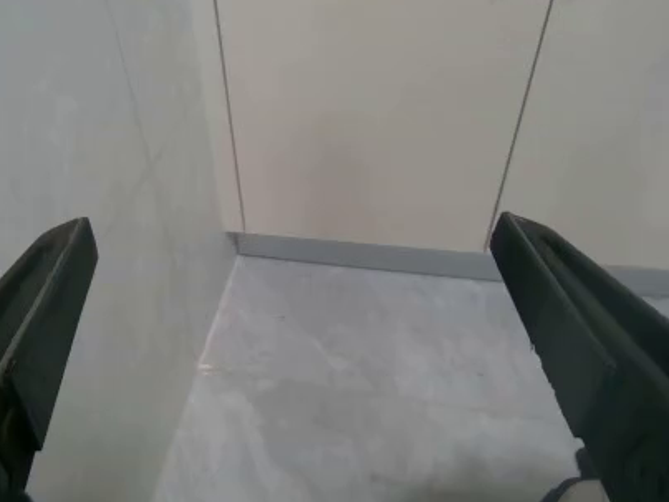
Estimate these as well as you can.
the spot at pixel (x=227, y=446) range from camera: 791 millimetres
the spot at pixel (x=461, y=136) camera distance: 792 millimetres
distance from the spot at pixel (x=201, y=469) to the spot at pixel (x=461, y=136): 614 millimetres
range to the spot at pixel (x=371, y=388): 865 millimetres
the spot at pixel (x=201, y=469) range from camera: 766 millimetres
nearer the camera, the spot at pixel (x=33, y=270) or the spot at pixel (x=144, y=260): The spot at pixel (x=33, y=270)
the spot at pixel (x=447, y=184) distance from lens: 846 millimetres
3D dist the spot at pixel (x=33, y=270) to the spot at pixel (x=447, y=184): 793 millimetres
